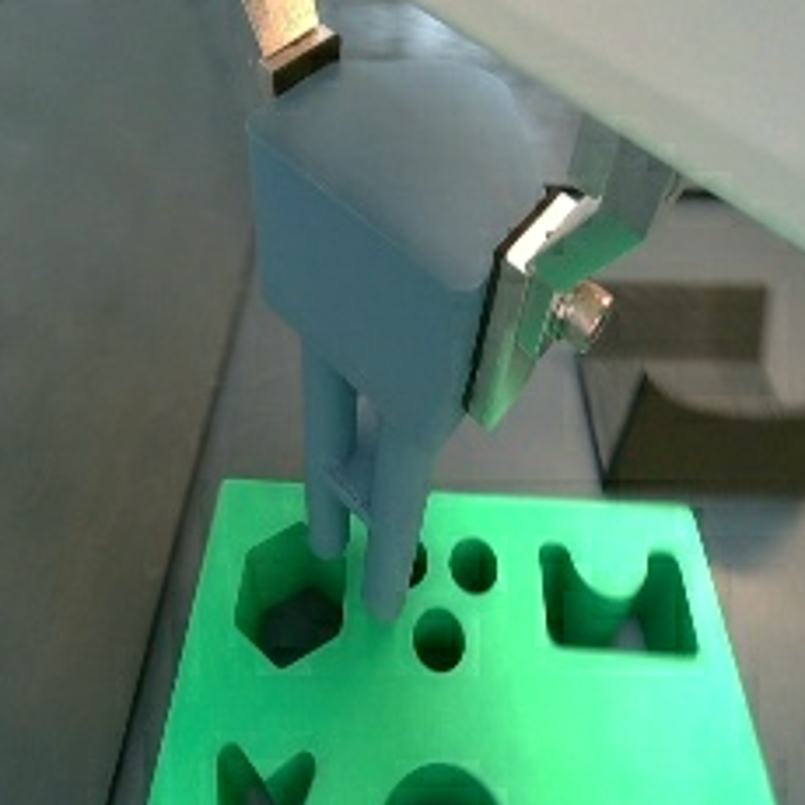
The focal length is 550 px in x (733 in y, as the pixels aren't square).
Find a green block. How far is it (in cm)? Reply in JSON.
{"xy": [551, 670], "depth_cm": 22.4}
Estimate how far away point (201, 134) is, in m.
0.445
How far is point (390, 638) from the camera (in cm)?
23.4
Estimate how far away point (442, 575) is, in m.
0.248
